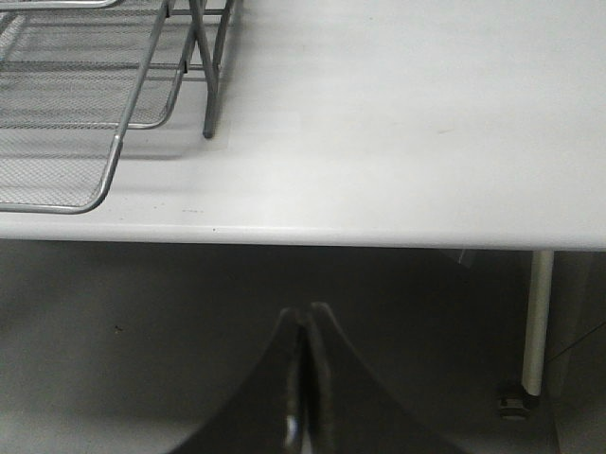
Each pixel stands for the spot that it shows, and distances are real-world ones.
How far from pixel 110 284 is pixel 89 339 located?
0.142 m

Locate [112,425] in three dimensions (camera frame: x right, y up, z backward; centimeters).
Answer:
(-42.6, -47.5, -106.8)

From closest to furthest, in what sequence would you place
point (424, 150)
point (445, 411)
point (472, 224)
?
point (472, 224) → point (424, 150) → point (445, 411)

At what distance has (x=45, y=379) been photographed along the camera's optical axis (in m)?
1.138

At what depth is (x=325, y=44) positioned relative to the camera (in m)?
0.564

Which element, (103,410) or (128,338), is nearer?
(103,410)

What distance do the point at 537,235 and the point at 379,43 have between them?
0.292 meters

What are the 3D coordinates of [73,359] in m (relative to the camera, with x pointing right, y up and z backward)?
(-0.558, -0.354, -1.157)

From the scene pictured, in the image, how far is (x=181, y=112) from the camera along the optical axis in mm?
513

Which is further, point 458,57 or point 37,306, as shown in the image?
point 37,306

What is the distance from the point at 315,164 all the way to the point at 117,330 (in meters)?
0.929

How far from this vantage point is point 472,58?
54.0cm

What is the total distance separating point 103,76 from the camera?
0.541 meters

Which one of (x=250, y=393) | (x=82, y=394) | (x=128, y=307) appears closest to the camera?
(x=250, y=393)

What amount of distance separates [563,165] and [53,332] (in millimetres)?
1204

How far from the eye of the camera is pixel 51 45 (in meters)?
0.573

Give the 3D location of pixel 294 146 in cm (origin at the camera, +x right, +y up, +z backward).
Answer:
(-0.5, 7.2, -48.2)

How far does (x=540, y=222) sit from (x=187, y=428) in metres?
0.915

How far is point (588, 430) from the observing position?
0.803 meters

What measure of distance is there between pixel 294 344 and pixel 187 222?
0.362 m

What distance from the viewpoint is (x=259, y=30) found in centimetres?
58.3

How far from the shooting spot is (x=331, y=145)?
1.576 ft

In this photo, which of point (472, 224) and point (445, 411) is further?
point (445, 411)
